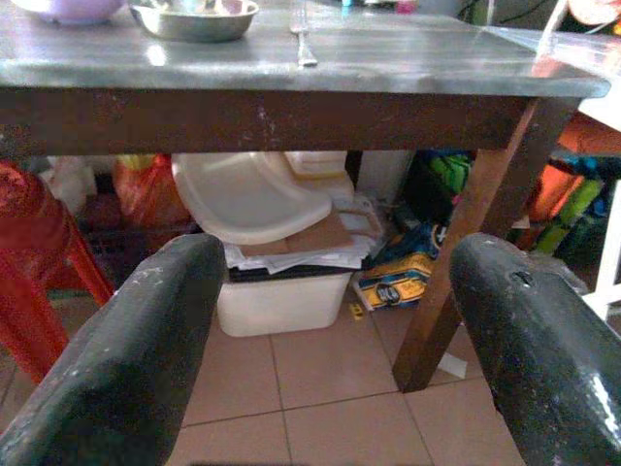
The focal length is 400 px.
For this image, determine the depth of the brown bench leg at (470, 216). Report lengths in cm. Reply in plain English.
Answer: In camera coordinates, the brown bench leg at (470, 216) has a depth of 60.3 cm.
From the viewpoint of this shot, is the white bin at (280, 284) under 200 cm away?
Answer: Yes
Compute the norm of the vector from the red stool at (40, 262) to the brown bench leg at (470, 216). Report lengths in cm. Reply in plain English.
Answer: From the red stool at (40, 262) to the brown bench leg at (470, 216) it is 64.1 cm.
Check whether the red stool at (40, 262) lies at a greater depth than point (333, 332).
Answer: No
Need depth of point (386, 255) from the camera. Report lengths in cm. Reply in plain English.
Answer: Looking through the camera, point (386, 255) is about 102.2 cm away.
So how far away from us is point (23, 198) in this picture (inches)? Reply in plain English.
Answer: The estimated depth of point (23, 198) from the camera is 22.9 in.
